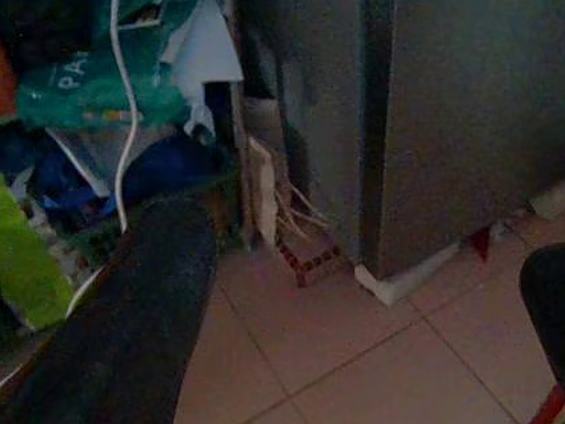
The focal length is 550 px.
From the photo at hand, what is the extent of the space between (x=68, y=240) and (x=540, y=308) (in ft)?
2.699

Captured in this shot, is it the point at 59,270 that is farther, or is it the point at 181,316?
the point at 59,270

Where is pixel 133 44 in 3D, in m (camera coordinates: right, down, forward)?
(-0.181, -0.204, 0.703)

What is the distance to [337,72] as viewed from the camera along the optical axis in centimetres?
71.4

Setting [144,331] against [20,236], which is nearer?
[144,331]

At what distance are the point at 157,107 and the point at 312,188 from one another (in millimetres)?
363

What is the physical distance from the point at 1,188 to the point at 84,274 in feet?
0.700

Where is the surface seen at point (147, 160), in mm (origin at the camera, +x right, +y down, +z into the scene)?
(-203, -76, 852)

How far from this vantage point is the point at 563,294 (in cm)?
8.5

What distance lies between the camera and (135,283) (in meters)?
0.074

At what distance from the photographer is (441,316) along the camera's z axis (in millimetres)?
949

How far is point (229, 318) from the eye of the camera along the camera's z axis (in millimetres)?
989

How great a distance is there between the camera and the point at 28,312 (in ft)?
2.982

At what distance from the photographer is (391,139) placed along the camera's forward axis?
0.692 meters

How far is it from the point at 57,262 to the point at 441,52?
0.642 meters

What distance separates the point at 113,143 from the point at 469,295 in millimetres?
658

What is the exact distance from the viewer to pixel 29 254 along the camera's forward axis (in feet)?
2.753

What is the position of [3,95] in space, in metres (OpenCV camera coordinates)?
(-0.311, -0.129, 0.651)

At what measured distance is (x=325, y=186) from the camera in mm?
904

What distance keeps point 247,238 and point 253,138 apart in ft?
0.747

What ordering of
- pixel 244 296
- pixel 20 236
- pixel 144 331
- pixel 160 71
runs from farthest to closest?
pixel 244 296 > pixel 20 236 > pixel 160 71 > pixel 144 331

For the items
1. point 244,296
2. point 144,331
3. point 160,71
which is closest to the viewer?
point 144,331

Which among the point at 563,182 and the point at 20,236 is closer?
the point at 20,236
